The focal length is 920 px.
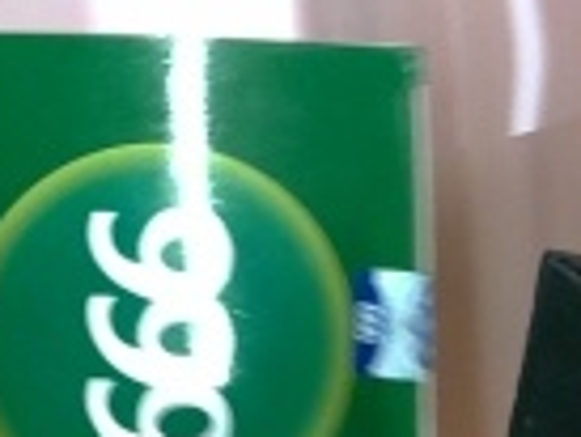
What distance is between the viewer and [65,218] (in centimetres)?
14.6

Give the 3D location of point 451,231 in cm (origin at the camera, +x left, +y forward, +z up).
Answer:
(-3.5, 22.7, -0.3)

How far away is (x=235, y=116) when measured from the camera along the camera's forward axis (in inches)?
6.09

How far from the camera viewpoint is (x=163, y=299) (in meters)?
0.149

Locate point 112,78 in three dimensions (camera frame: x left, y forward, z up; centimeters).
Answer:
(2.9, 15.0, 2.3)

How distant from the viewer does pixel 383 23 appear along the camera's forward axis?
0.722 feet

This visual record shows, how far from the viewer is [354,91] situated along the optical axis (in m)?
0.162

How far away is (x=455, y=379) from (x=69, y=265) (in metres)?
0.107

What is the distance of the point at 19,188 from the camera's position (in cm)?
14.4

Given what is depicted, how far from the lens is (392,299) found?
161 millimetres

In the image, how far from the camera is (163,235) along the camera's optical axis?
15.0cm

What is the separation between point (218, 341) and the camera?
151 mm

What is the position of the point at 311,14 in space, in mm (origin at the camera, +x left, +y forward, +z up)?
(-4, 216, 46)
